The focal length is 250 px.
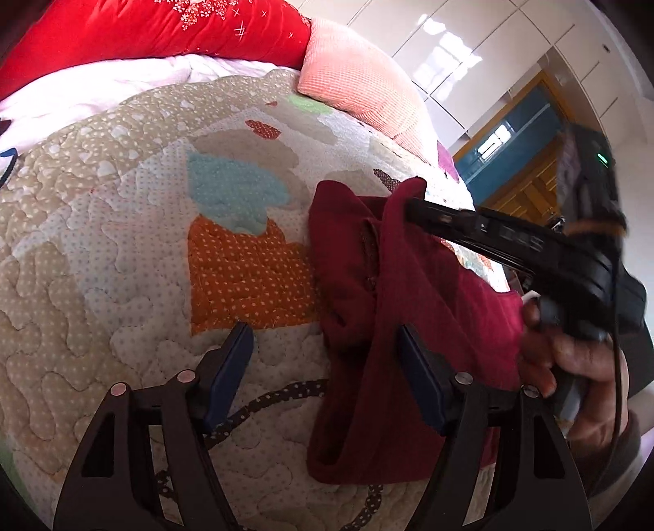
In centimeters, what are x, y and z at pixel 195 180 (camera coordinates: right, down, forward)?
(-9.4, -6.4, 16.0)

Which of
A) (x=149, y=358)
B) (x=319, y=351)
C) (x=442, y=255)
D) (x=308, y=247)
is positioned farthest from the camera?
(x=442, y=255)

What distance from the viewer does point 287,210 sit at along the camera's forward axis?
19.6 cm

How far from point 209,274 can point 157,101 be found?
7.95 inches

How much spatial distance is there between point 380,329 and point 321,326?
4.2 cm

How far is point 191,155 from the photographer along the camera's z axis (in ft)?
0.56

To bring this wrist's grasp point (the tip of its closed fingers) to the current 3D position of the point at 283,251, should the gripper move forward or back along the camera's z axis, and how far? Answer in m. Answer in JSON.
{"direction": "forward", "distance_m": 0.038}

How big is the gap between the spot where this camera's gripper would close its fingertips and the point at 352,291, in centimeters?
2.7

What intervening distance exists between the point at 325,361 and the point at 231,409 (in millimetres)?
60

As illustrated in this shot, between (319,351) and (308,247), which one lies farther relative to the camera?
(308,247)

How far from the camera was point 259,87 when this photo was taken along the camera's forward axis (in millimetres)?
333

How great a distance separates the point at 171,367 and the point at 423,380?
10.4 cm

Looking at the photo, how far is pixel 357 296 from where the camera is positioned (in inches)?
5.27

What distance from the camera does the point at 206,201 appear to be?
15.6 centimetres

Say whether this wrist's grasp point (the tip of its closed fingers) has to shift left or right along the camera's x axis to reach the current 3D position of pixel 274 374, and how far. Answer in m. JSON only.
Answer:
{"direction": "left", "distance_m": 0.025}

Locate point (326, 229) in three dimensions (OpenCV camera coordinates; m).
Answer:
(0.001, -0.026, 0.171)

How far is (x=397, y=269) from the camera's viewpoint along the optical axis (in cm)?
13.8

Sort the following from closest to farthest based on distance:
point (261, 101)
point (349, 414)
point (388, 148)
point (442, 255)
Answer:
point (349, 414) → point (442, 255) → point (261, 101) → point (388, 148)

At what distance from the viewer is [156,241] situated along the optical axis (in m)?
0.12

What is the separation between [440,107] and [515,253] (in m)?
2.18

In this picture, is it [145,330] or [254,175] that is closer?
[145,330]

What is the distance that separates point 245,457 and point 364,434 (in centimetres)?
5.5

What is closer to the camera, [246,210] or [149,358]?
[149,358]

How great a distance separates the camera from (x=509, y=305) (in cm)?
29.5

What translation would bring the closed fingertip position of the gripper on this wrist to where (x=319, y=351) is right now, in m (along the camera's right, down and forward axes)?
(-0.003, 0.012, 0.008)

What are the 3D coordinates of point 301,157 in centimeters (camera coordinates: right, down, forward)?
(-2.5, -12.2, 26.1)

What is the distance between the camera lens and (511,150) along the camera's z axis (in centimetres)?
233.6
